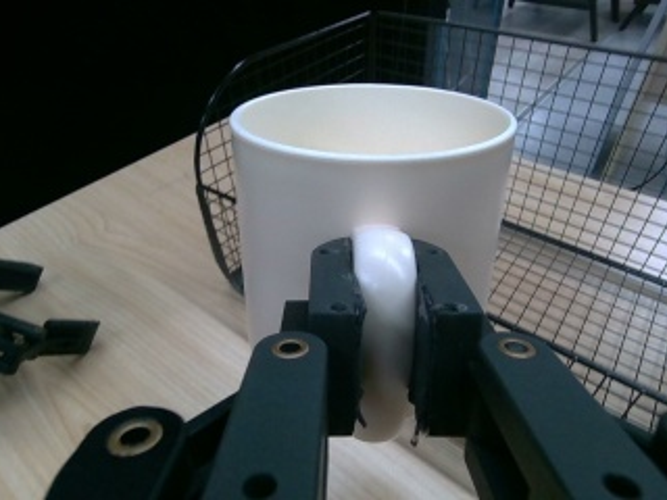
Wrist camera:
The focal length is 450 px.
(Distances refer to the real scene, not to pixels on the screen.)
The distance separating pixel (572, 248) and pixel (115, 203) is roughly 440 millimeters.
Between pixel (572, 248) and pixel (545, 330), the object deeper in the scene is pixel (572, 248).
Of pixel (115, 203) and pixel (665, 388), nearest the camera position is pixel (665, 388).
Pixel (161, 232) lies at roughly 429 millimeters from the camera.
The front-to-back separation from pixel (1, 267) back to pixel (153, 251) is 62 millimeters.
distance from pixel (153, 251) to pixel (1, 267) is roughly 112 millimeters
